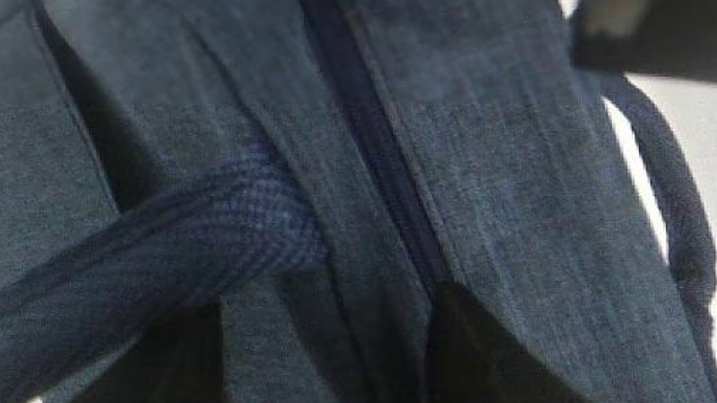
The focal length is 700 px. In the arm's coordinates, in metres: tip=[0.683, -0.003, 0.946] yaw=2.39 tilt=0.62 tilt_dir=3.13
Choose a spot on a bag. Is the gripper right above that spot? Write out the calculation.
Bag: pixel (420, 327)
Where the gripper would land: (112, 240)
Gap right in the picture ≈ 0.013 m
Gap up in the picture ≈ 0.002 m
Picture right, in the arm's axes = (cos(yaw), sin(yaw)) = (cos(2.39), sin(2.39)) = (-0.731, 0.683)
Picture up, in the arm's axes = (-sin(yaw), cos(yaw)) = (-0.683, -0.731)
Move = gap right × picture right + gap up × picture up = 0.013 × (-0.731, 0.683) + 0.002 × (-0.683, -0.731) = (-0.011, 0.007) m
New position = tip + move = (0.683, -0.003) + (-0.011, 0.007) = (0.672, 0.004) m
Distance to move = √((-0.011)² + 0.007²) = 0.013 m
Lined up (within 0.02 m)? 0.013 < 0.02, so yes
